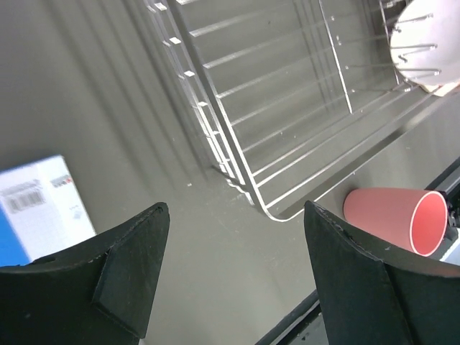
1. For the longest reach from an image edge to the pink cup, should the arm enter from the right or left edge?
left
2. Tapping the pink cup on its left edge sends it which way, toward the centre or away from the centre of the image?
away from the centre
3. Assuming x increases rightward, does the white printed box at (x=44, y=215) have a larger x-coordinate than the image's centre pixel?
no
